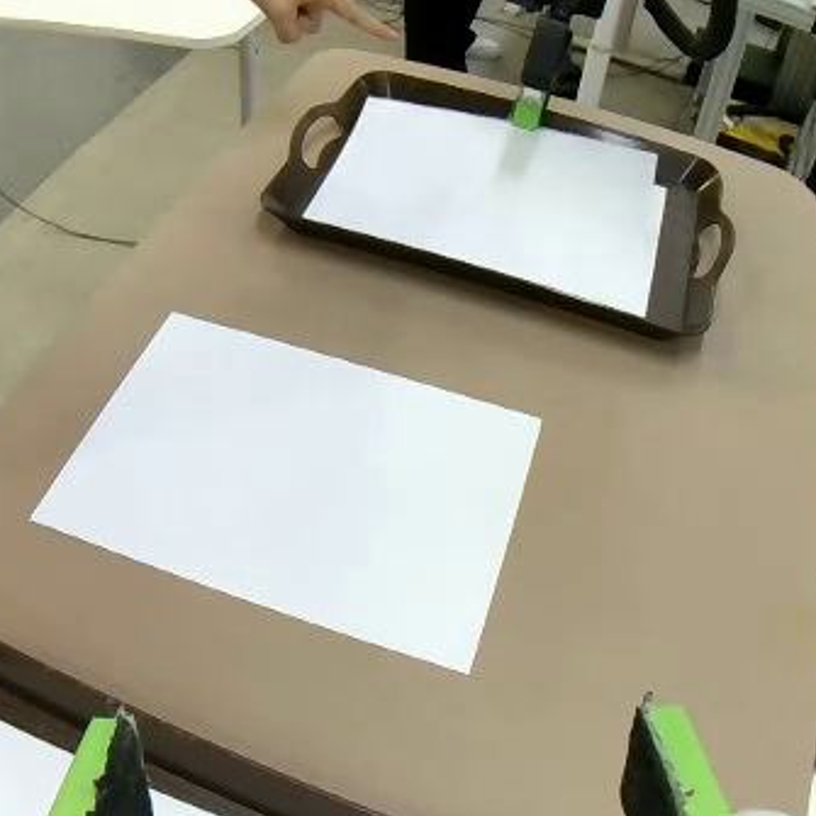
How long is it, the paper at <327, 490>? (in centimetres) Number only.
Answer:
29.3
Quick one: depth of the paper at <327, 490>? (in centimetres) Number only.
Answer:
57.7
